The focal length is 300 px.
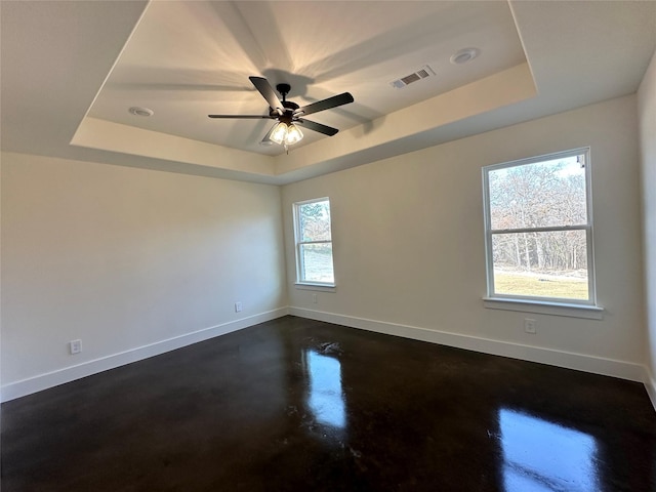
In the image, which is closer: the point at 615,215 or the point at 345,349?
the point at 615,215

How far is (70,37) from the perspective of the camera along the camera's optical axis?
1543mm

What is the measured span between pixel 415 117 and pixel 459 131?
1.65 ft

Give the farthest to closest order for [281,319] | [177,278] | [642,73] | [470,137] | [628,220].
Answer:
[281,319] → [177,278] → [470,137] → [628,220] → [642,73]

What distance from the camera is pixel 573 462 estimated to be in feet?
5.77

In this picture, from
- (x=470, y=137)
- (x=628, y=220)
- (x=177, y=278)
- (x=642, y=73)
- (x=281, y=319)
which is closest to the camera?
(x=642, y=73)

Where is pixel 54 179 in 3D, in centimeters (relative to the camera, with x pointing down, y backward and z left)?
(-71, -324, 295)

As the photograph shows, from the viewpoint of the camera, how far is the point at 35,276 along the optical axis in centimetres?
313

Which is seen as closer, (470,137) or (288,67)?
(288,67)

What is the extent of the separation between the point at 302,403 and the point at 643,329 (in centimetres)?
298

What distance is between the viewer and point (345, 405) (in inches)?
98.0

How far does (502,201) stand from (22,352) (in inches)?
207

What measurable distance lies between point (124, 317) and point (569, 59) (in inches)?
194

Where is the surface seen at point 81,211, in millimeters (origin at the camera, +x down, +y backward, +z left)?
(-391, -3414, 2809)

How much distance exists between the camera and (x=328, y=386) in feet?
9.25

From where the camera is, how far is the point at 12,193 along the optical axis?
3.00m

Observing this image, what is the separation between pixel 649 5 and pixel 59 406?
504 cm

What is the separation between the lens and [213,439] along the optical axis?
217cm

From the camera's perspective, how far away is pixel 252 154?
452 cm

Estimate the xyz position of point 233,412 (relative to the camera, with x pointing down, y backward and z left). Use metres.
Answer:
(1.39, -2.50, 0.79)

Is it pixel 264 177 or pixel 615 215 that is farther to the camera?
pixel 264 177

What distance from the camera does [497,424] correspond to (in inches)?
84.0

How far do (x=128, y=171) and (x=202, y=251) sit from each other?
54.8 inches
